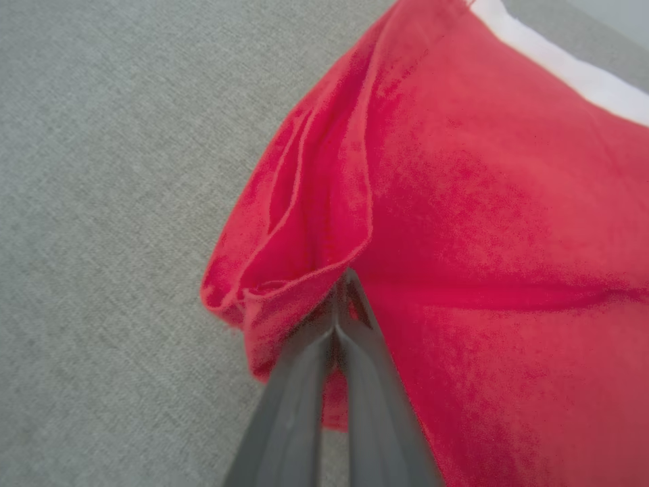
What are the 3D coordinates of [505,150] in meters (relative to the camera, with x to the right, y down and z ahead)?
(0.077, -0.040, 0.137)

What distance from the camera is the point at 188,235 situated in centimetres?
12.9

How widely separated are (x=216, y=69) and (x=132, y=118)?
42mm

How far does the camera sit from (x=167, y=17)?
0.170 m

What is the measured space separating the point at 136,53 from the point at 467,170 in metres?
0.158

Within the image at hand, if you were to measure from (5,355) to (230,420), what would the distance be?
91 mm

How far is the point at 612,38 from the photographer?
0.567 feet

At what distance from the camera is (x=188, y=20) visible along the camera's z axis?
16.8 cm

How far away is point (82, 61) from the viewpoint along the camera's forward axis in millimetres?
163

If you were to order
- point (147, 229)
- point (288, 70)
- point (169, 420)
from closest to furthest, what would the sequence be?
point (169, 420) → point (147, 229) → point (288, 70)

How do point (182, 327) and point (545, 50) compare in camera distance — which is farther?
point (545, 50)

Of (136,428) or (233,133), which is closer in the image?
(136,428)

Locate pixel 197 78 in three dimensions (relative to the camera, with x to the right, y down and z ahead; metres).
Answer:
(-0.056, -0.073, 0.154)

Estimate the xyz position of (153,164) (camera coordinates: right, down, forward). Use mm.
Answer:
(-69, -32, 140)

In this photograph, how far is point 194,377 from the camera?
0.112 meters

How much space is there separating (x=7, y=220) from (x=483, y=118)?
20.4cm

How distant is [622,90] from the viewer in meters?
0.157

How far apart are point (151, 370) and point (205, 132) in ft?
0.313

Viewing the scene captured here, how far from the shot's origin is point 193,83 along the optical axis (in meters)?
0.153

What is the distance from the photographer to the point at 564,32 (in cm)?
17.1

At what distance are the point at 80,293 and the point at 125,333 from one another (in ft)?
0.081

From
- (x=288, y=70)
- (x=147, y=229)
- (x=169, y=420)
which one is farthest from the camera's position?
(x=288, y=70)

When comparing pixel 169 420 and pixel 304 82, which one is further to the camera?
pixel 304 82
